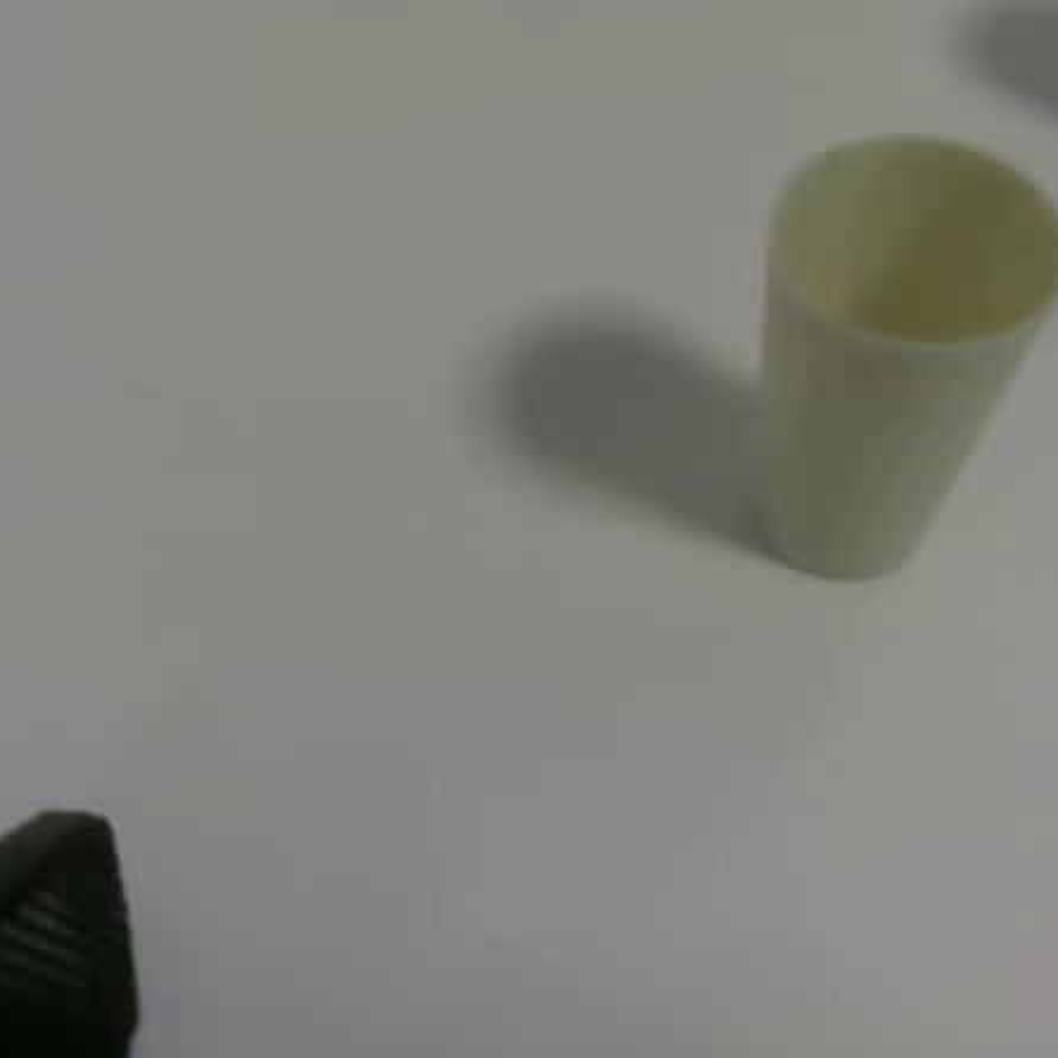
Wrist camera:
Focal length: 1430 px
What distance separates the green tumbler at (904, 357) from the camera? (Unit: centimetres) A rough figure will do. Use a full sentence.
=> Measured from the camera, the green tumbler at (904, 357) is 29 centimetres away.
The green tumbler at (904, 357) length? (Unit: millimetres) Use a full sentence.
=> Along its longest axis, the green tumbler at (904, 357) measures 104 millimetres.
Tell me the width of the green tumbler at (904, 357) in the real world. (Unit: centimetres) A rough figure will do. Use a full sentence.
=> The width across the green tumbler at (904, 357) works out to 6 centimetres.
